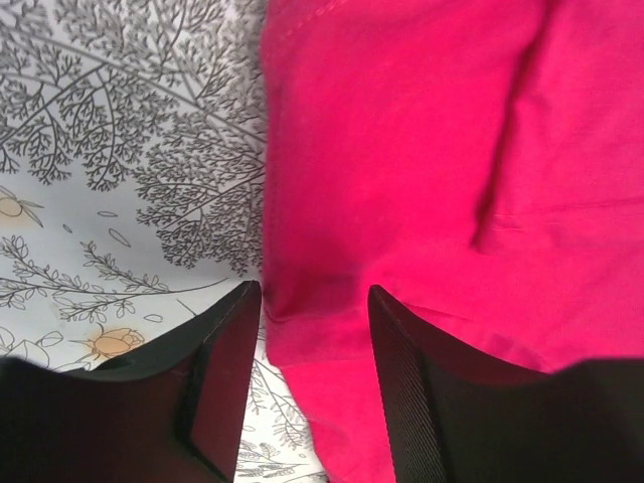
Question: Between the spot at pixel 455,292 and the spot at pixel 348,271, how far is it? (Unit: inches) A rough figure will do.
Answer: 2 in.

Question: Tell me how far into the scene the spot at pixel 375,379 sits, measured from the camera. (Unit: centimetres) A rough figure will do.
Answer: 21 cm.

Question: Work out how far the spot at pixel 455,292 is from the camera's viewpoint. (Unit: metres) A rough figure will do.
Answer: 0.18 m.

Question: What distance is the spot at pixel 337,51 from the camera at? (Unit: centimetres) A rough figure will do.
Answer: 11 cm.

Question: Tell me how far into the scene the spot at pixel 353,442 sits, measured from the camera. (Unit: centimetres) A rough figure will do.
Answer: 22 cm.

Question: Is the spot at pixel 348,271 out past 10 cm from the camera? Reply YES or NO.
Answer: YES.

